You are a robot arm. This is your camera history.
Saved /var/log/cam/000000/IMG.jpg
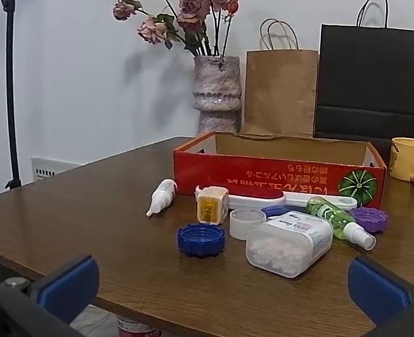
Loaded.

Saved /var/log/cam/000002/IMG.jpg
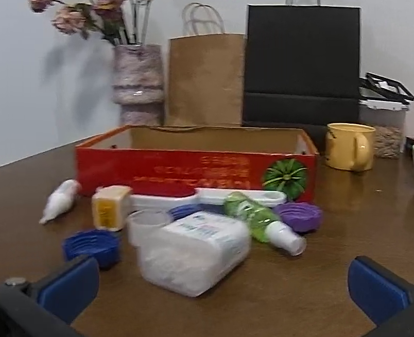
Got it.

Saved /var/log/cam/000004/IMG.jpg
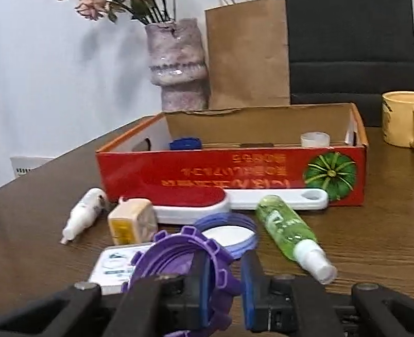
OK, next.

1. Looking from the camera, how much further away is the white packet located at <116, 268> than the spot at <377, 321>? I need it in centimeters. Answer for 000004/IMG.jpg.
20.8 cm
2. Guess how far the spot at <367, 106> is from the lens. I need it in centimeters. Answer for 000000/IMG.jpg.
82.6 cm
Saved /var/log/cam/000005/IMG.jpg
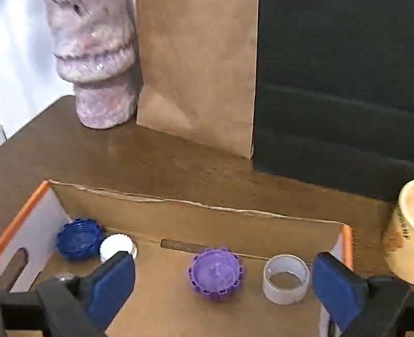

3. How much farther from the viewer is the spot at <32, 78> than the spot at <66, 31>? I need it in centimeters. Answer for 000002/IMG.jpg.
30.2 cm
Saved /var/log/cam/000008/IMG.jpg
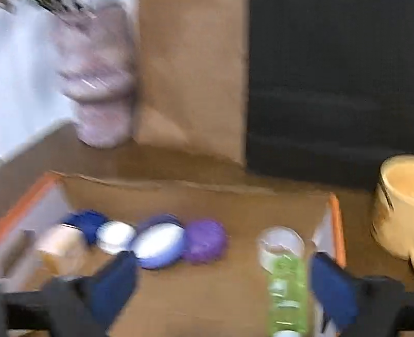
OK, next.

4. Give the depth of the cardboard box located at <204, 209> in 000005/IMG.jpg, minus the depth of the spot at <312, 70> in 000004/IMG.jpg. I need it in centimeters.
-33.4 cm
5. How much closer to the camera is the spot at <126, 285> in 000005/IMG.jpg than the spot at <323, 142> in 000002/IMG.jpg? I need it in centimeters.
66.7 cm
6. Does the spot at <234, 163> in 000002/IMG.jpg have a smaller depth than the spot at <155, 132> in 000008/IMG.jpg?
yes
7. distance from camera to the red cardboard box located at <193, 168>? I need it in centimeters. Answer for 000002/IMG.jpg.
49.0 cm
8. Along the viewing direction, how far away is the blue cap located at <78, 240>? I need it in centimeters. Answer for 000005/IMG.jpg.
40.8 cm
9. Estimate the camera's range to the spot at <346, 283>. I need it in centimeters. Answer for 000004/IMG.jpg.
28.6 cm
